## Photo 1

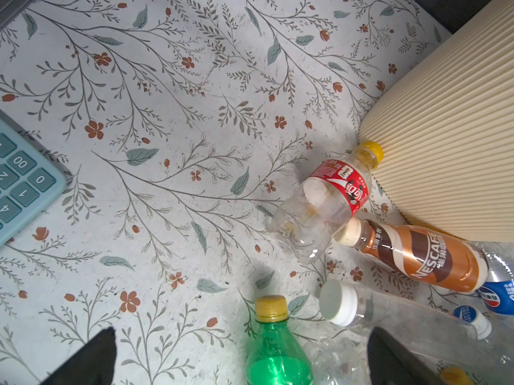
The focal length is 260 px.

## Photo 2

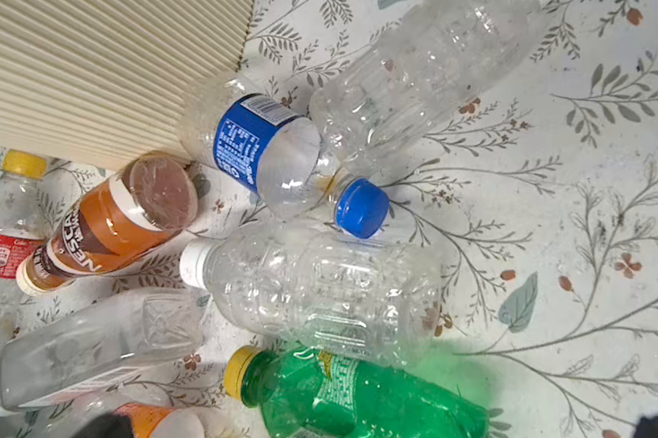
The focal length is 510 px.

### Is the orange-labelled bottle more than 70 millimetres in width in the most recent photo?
no

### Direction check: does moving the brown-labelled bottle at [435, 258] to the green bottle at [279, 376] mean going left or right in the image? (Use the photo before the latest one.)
left

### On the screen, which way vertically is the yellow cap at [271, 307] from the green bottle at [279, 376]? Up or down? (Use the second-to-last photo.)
up

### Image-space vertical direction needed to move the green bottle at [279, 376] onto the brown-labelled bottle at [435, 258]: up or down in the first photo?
up

